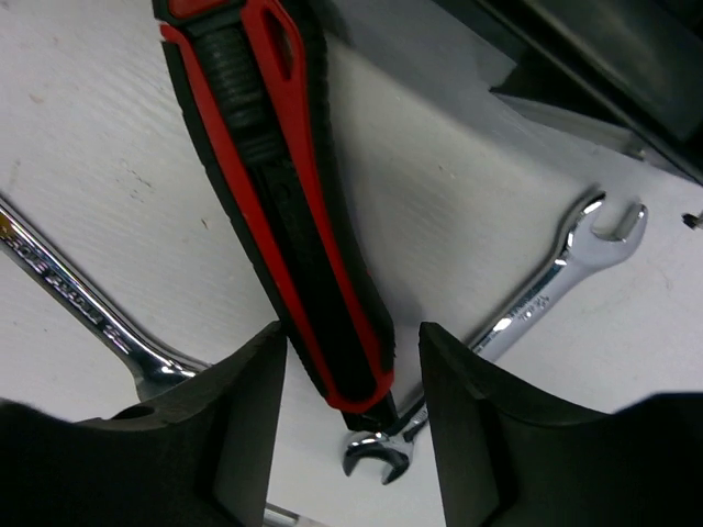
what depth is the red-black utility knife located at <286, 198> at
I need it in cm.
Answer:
12.1 centimetres
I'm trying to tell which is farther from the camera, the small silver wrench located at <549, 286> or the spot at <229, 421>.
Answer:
the small silver wrench located at <549, 286>
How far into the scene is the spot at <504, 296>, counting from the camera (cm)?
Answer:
14.9 centimetres
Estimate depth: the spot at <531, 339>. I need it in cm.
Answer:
15.7 centimetres
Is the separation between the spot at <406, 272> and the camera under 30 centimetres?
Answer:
yes
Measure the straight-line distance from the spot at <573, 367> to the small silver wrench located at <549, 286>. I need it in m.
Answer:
0.041 metres
